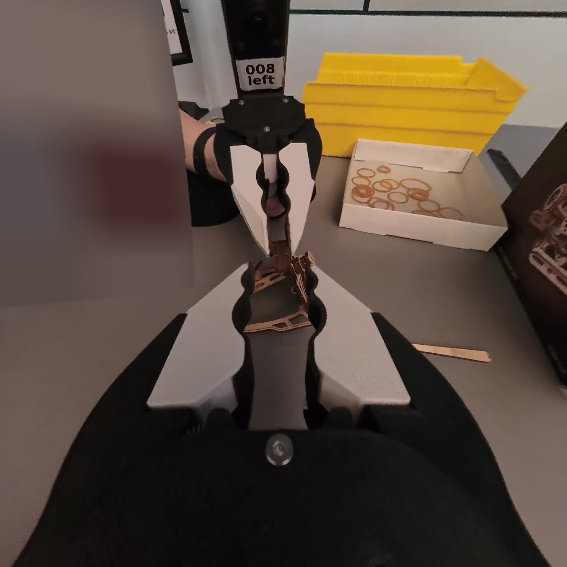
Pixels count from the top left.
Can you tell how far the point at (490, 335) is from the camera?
20.7 centimeters
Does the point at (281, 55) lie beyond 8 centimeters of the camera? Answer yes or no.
Yes
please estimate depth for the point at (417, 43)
189.6 centimeters
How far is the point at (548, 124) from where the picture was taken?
205.8 centimeters
